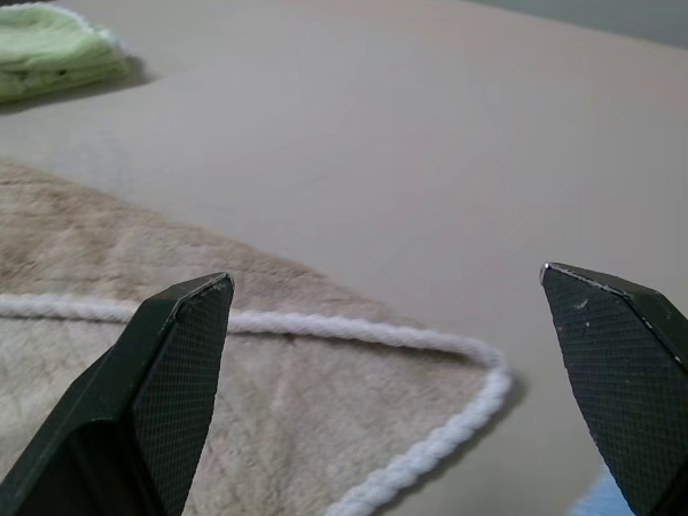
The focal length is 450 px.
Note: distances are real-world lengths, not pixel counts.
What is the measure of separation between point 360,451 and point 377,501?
0.056ft

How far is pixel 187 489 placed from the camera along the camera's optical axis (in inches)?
2.93

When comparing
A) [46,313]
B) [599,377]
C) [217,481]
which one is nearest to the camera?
[599,377]

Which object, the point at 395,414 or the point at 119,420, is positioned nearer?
the point at 119,420

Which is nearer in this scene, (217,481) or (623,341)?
(623,341)

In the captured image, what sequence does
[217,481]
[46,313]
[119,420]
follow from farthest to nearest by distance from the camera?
[46,313], [217,481], [119,420]

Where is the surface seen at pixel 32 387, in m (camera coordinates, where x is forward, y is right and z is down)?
(0.176, -0.122, 0.050)

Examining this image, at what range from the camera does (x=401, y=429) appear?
0.536 ft

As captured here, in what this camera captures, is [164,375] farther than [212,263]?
No

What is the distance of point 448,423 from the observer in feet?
0.541

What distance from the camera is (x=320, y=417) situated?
166mm

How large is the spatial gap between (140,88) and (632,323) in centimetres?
46.5

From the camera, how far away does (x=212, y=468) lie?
0.497 feet

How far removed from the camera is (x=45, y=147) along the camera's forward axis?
346 mm

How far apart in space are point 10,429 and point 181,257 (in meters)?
0.102

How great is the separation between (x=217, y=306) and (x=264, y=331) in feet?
0.332

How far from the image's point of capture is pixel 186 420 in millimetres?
74

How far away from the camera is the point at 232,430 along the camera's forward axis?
0.530 ft

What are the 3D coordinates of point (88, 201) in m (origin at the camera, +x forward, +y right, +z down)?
(0.279, -0.158, -0.035)

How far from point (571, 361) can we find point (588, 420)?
1.2 cm

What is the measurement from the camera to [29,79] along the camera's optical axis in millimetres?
384

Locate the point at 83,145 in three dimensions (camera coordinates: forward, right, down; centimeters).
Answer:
(34.9, -20.2, -8.8)

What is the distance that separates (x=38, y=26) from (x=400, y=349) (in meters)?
0.476
